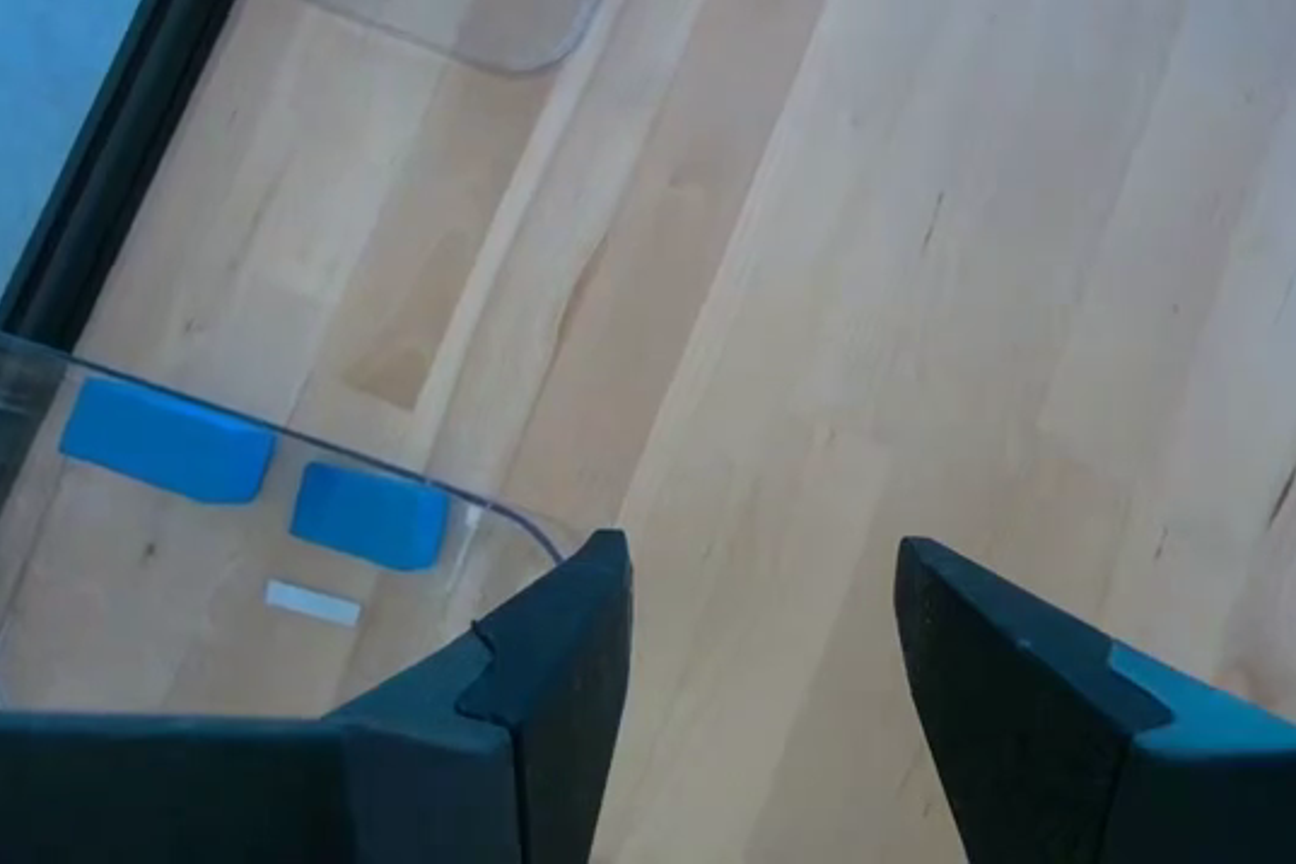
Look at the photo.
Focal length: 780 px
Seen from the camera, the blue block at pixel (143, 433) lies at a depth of 29 cm.
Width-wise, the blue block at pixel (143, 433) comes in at 3 cm.
